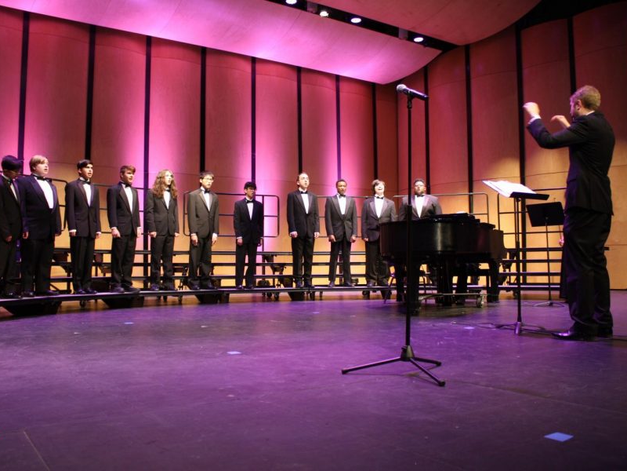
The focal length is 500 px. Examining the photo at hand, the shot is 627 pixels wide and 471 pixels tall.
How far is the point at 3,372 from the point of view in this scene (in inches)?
87.3

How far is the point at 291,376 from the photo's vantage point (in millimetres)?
2122

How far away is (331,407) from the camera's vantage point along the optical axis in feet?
5.45

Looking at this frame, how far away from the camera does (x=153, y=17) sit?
26.5ft

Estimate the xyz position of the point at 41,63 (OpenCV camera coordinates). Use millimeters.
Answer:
(-4293, -2707, 7926)

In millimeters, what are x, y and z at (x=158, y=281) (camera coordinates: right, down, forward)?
(-1854, 549, 6019)

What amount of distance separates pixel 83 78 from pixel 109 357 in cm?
704

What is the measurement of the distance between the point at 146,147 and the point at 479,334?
23.0 feet

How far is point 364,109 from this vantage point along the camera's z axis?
1077 centimetres

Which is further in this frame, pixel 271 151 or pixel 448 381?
pixel 271 151

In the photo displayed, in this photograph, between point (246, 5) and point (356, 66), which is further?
point (356, 66)

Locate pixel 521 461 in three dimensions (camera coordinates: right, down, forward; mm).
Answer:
(491, 534, 1196)

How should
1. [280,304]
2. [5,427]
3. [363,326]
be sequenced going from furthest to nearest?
[280,304] > [363,326] > [5,427]

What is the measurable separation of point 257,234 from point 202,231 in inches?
28.3

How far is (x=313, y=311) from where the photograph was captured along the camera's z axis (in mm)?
4977

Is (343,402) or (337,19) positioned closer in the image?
(343,402)

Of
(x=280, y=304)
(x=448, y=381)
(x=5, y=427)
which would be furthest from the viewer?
(x=280, y=304)

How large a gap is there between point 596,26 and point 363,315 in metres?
6.92

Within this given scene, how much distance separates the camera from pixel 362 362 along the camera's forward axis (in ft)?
8.00

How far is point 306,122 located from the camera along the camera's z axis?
1009 centimetres

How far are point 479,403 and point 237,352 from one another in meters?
1.40

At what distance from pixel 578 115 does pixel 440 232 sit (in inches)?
56.8

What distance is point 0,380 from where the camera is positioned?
2.07 metres
